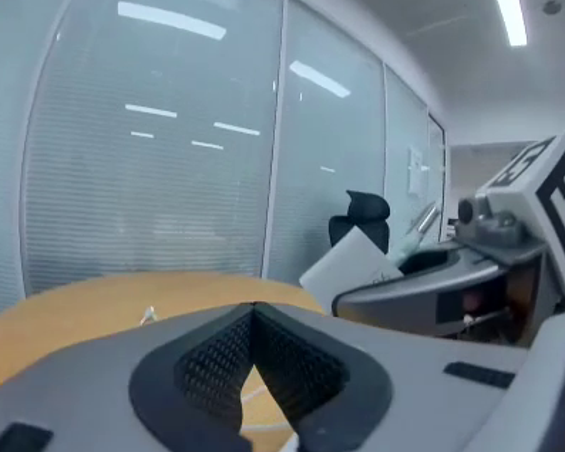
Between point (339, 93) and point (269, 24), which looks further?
point (339, 93)

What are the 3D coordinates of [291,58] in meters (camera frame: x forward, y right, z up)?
(0.980, 0.074, 0.915)

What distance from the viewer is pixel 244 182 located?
953mm

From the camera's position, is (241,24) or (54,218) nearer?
(54,218)

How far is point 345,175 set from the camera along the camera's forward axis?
1354 millimetres

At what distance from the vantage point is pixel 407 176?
1.932 m

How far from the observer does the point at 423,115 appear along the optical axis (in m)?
2.117

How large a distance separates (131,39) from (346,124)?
128.4cm

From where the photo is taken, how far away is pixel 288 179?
109.0cm

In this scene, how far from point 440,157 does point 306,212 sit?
102.91 inches

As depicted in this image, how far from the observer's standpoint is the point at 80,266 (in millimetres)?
605

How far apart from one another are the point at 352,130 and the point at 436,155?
1.907m

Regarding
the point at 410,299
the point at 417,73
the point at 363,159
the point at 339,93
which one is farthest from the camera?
the point at 417,73

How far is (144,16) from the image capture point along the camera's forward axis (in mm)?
529

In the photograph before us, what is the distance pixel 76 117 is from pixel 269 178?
87.2cm

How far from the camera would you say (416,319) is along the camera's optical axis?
0.107 metres

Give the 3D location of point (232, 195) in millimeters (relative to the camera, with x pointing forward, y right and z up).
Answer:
(930, -222, 136)

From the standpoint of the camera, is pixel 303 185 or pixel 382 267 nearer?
pixel 382 267

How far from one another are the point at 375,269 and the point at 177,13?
118.5 centimetres

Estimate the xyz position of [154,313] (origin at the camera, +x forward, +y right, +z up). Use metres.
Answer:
(0.473, -0.316, -0.232)

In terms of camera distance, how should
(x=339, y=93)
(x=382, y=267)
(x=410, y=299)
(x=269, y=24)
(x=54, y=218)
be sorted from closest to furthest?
(x=410, y=299) < (x=382, y=267) < (x=54, y=218) < (x=269, y=24) < (x=339, y=93)

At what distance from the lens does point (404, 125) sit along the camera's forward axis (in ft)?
5.988

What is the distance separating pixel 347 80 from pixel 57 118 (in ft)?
5.375
